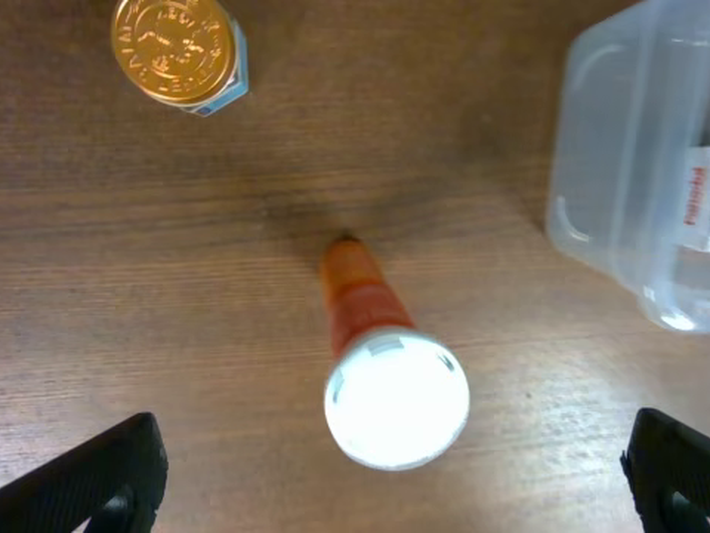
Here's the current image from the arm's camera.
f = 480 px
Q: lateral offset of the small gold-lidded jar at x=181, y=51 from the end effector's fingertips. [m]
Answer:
left 0.074 m
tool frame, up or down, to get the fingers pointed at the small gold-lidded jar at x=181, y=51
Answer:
up
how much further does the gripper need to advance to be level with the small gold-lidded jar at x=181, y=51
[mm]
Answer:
~108 mm
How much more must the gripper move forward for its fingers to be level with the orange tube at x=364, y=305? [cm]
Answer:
~5.2 cm
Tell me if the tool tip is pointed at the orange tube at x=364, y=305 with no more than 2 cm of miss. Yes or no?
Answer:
yes
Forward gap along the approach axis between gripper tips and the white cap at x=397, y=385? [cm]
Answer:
~1.6 cm
